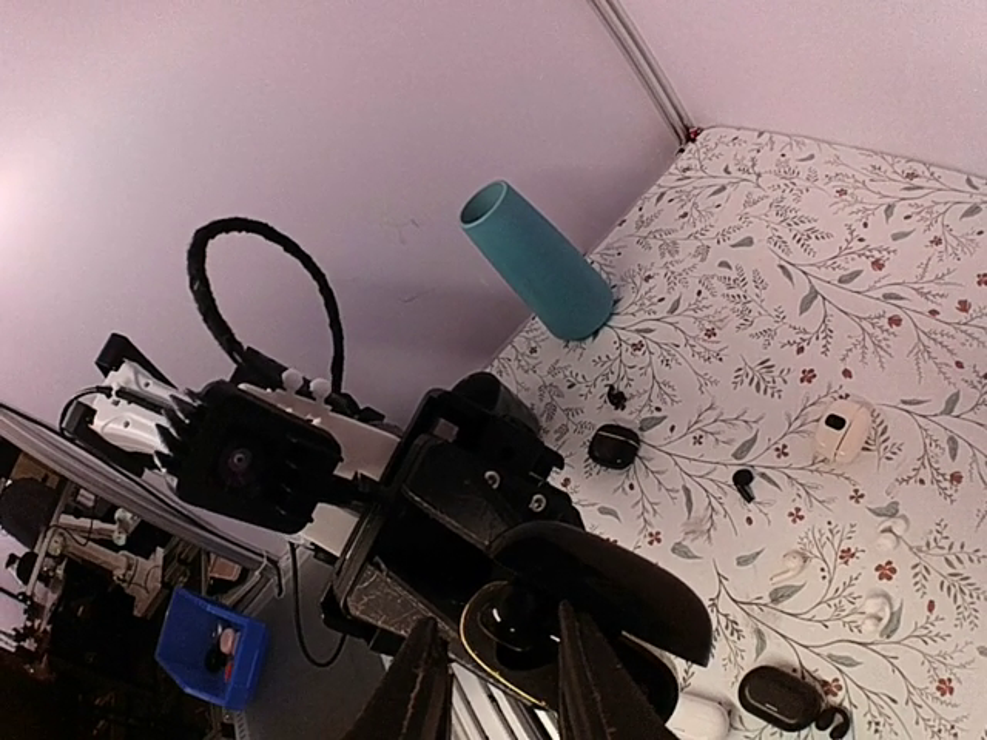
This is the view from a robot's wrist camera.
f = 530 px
<question>Looking at the wrist feed, should the fingers be moved up or down to point at the black charging case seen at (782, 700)?</question>
<answer>down</answer>
<question>From the gripper's perspective, how far above or below its aim is the earbud seen at (830, 713)?</question>
<answer>down 24.6 cm</answer>
<question>Lateral shift needed to align the end effector with the earbud seen at (830, 713)?</question>
<answer>right 23.6 cm</answer>
<question>By how much should the gripper move forward to bring its tips level with the black charging case?</question>
<answer>approx. 9.3 cm</answer>
<question>How far laterally do the gripper fingers have to travel to be aligned with the black charging case?</question>
<answer>right 20.3 cm</answer>
